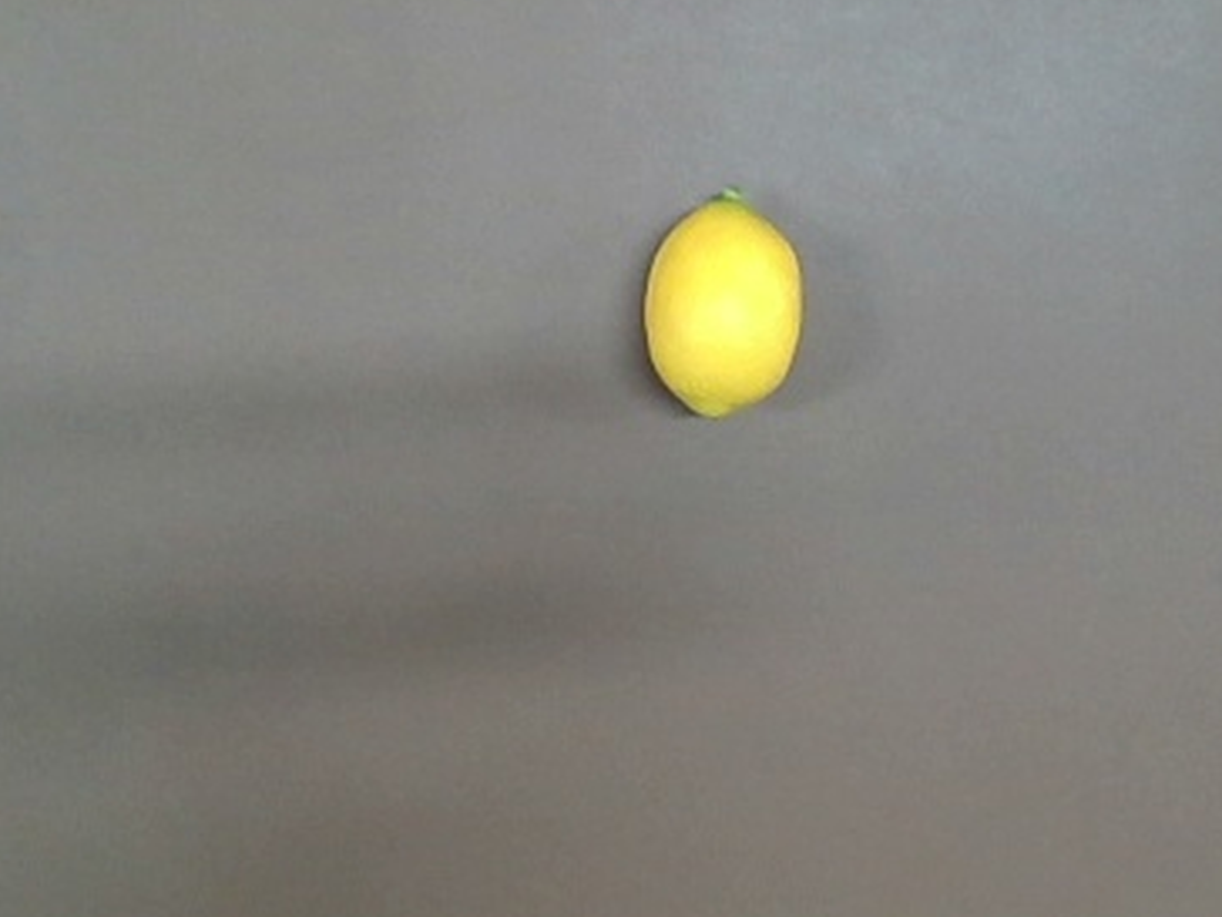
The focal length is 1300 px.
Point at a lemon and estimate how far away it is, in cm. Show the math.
Pixel: (726, 283)
Endpoints: (723, 193), (723, 414)
Apparent span = 414 - 193 = 221 px
True span: about 9.0 cm
Distance from the camera = focal length * true span / apparent span = 1300 * 9.0 / 221 = 52.9 cm
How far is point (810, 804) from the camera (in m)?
0.618
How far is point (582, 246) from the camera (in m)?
0.562
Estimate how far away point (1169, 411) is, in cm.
58.1
